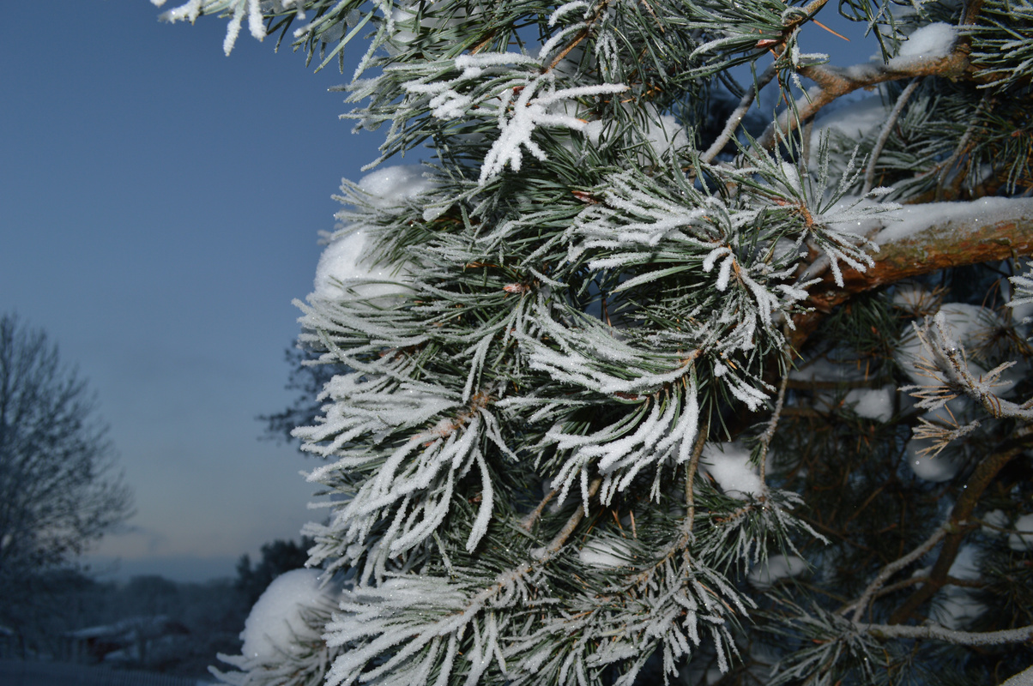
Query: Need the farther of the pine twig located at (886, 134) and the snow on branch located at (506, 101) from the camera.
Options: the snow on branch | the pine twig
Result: the pine twig
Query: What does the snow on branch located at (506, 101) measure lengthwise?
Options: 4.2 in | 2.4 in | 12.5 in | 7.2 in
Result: 4.2 in
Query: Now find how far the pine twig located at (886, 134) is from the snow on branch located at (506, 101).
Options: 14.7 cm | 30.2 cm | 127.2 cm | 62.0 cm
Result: 30.2 cm
